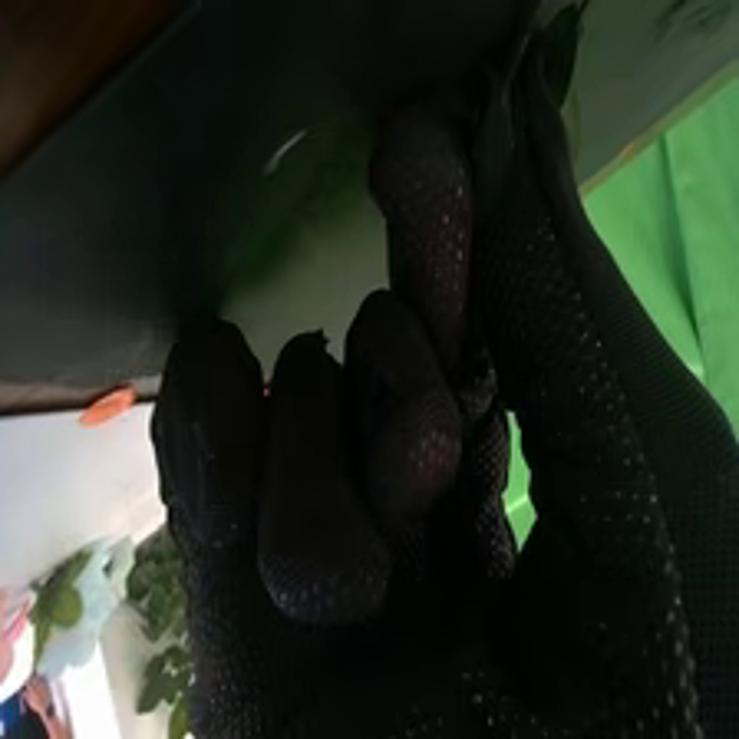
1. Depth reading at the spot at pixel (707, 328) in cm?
104.5 cm
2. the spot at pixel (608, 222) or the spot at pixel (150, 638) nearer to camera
the spot at pixel (608, 222)
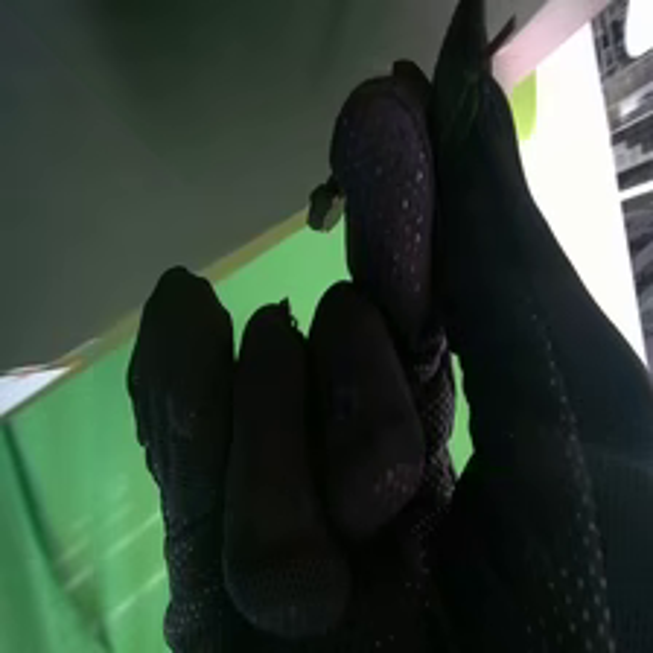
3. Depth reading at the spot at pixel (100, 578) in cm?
112.1 cm
